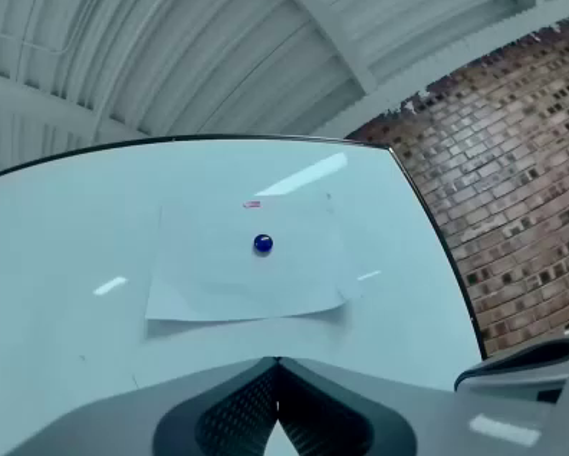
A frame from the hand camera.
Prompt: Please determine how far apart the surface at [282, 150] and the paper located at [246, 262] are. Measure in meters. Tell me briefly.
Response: Roughly 0.278 meters in a straight line.

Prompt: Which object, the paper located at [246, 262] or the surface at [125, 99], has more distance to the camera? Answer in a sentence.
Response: It would be the surface at [125, 99].

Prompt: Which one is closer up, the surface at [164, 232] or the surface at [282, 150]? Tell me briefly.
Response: Going with the surface at [164, 232].

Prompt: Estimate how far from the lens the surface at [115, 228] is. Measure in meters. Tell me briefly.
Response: Looks like 0.300 meters.

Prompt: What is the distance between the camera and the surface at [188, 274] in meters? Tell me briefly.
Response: Close to 0.287 meters.

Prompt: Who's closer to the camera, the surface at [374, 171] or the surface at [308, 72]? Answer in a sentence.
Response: The nearer one is the surface at [374, 171].

